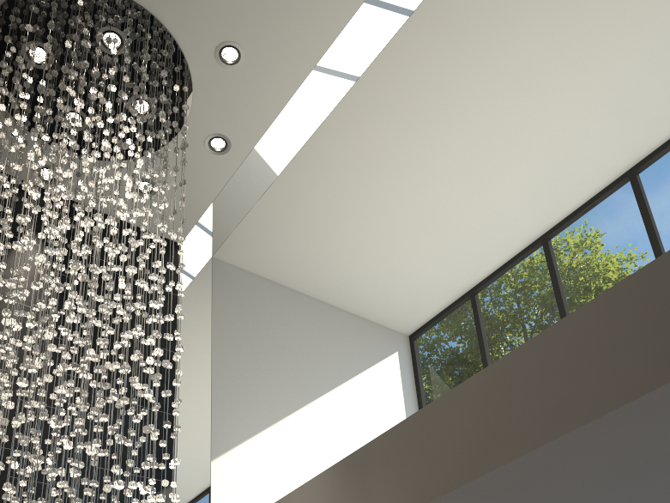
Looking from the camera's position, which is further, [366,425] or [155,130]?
[366,425]

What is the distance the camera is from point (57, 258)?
12.6 feet

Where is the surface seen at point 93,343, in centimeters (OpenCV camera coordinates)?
(-176, 65, 538)

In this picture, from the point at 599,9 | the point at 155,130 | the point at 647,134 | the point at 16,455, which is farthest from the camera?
the point at 647,134

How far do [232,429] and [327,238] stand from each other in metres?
1.89

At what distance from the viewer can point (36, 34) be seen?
16.7 feet

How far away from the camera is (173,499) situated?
348 cm

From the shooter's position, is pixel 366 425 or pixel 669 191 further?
pixel 366 425

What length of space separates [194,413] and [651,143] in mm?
4055

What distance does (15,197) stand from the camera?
16.1 ft

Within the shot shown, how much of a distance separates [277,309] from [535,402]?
3.96 meters

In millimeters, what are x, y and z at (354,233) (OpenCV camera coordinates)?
(167, -144, 6590)

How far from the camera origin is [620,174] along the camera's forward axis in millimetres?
6313

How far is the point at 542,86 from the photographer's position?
564 cm

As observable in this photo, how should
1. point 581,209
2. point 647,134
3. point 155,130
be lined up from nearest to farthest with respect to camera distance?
point 155,130, point 647,134, point 581,209

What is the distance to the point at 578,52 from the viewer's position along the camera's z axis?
547 cm

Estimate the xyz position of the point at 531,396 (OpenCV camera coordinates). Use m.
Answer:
(0.84, 0.60, 3.11)

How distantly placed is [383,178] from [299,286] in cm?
143

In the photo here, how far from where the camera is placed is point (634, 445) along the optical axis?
3008mm

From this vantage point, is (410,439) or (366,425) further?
(366,425)

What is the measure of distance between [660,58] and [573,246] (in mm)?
1530

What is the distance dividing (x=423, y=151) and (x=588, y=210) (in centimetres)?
157

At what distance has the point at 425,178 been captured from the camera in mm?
6189
